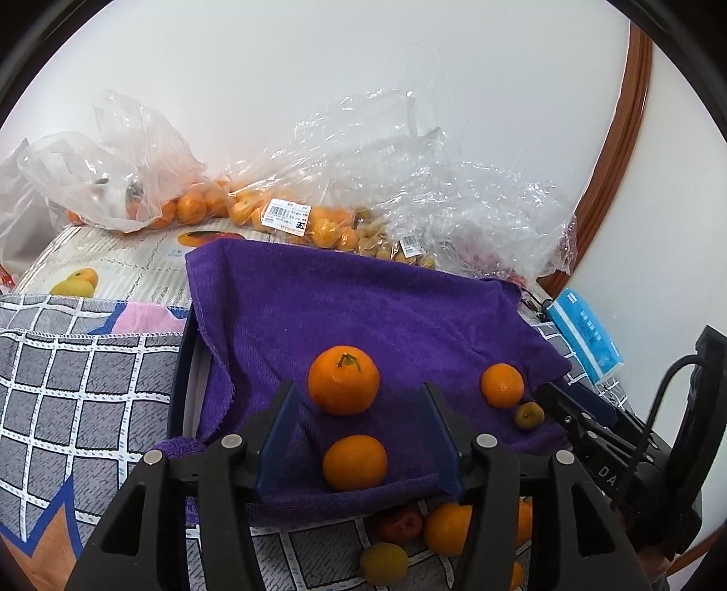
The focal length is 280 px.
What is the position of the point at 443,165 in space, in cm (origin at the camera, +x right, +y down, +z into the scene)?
(11.2, -20.1, 32.3)

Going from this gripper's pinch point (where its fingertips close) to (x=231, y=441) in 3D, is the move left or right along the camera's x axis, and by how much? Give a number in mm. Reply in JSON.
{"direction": "left", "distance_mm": 37}

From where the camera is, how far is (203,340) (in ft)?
0.497

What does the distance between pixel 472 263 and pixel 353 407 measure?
0.299 metres

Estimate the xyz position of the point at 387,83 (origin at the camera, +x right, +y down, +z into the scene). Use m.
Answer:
(0.040, -0.328, 0.291)

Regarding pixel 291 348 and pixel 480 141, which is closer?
pixel 291 348

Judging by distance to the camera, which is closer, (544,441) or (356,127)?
(544,441)

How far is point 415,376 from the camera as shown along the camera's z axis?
0.214 m

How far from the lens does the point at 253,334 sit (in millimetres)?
189

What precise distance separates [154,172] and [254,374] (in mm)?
212

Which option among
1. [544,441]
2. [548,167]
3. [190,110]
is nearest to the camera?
[544,441]

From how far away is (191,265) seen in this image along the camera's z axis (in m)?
0.179

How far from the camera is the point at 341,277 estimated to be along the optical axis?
26.1 cm

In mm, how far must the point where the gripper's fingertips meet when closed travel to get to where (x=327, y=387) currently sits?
26

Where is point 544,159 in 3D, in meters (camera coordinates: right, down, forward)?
(0.373, -0.315, 0.405)

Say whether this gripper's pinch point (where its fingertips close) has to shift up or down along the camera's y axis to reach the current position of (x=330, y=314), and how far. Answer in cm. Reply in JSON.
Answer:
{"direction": "up", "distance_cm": 3.6}

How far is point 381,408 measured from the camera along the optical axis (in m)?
0.182

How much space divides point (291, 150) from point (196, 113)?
0.534ft

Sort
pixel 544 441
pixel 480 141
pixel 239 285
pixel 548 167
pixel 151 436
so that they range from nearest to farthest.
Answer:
pixel 151 436 → pixel 544 441 → pixel 239 285 → pixel 480 141 → pixel 548 167

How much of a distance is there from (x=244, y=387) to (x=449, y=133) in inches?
17.46

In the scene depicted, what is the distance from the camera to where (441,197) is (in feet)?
1.072

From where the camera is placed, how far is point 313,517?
97mm

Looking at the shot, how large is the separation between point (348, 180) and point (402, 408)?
27.4 cm

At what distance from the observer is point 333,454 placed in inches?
4.81

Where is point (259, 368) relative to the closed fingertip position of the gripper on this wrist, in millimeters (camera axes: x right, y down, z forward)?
(-62, -2, 33)

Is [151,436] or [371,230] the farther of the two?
[371,230]

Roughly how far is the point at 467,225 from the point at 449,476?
1.052ft
